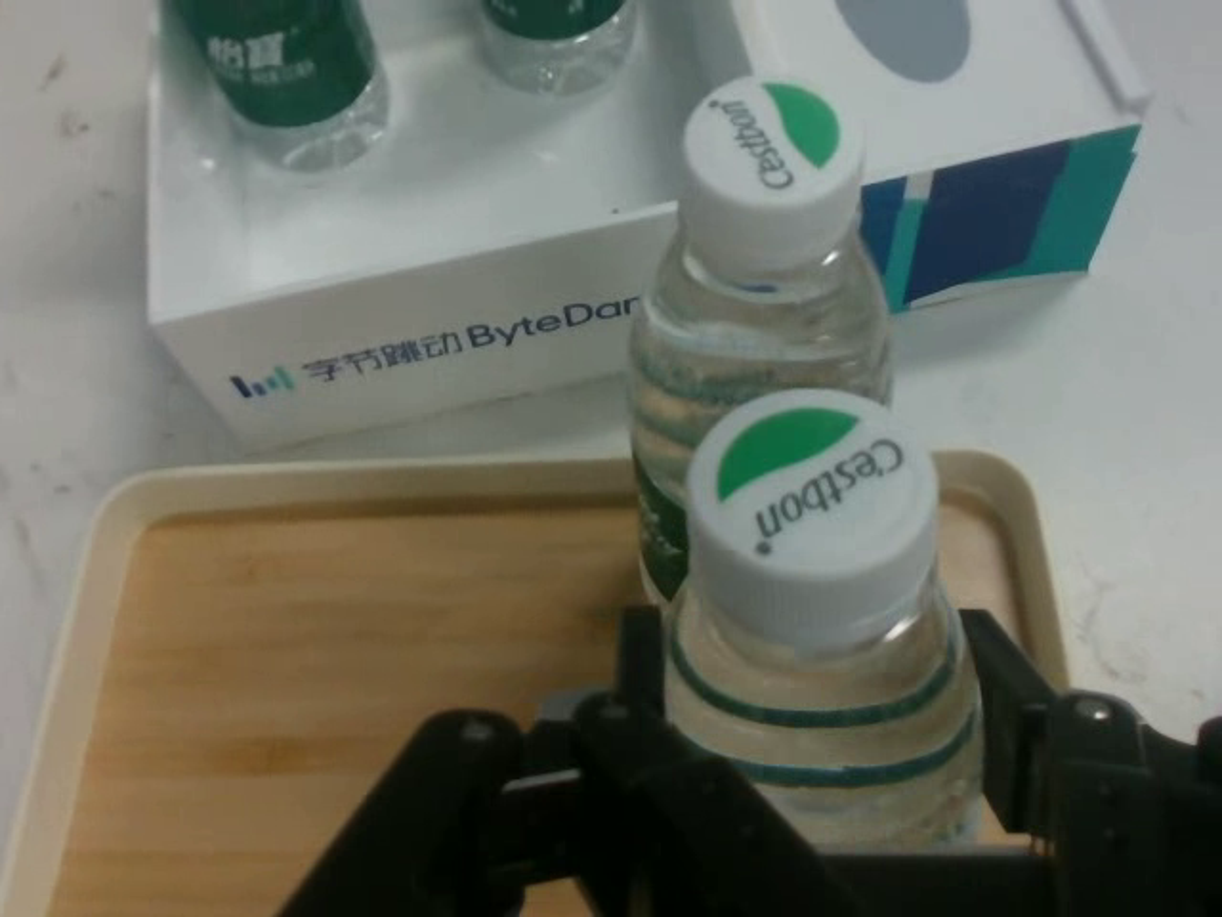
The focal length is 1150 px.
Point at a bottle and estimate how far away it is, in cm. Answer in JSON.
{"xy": [766, 304], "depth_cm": 21.2}
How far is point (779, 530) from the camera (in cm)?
14.3
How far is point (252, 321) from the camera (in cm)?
34.3
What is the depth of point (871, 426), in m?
0.15
